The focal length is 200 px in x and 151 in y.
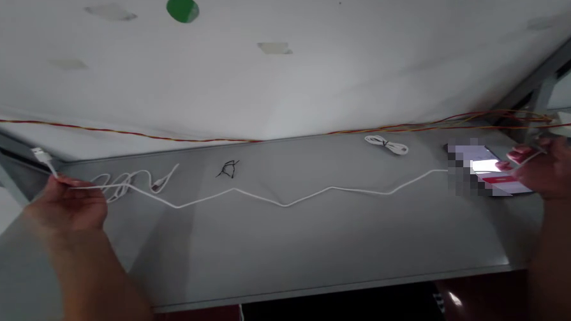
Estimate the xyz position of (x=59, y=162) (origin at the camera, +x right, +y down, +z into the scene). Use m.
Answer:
(-0.595, 0.007, 0.561)

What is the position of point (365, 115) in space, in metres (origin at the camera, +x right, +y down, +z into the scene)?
(0.200, -0.148, 0.495)

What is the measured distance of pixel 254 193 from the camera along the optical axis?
41.7cm

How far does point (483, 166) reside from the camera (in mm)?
386

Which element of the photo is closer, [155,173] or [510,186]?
[510,186]

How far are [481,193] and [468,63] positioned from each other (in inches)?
13.54

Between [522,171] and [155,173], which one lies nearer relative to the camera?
[522,171]

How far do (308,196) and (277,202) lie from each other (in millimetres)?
63

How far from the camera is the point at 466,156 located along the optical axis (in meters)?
0.42

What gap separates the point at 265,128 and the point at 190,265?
0.37 metres

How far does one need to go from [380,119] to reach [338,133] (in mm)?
113

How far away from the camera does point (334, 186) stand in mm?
410

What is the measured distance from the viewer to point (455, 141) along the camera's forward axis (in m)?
0.47

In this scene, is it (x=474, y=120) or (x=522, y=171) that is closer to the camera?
(x=522, y=171)

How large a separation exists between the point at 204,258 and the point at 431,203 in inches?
16.50

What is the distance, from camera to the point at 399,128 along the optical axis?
1.638 ft

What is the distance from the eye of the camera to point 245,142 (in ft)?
1.73

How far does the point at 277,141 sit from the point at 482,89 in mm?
488

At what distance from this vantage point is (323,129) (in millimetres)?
511

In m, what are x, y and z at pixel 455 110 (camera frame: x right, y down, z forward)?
(0.414, -0.161, 0.477)

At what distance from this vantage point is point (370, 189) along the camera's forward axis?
1.293 ft
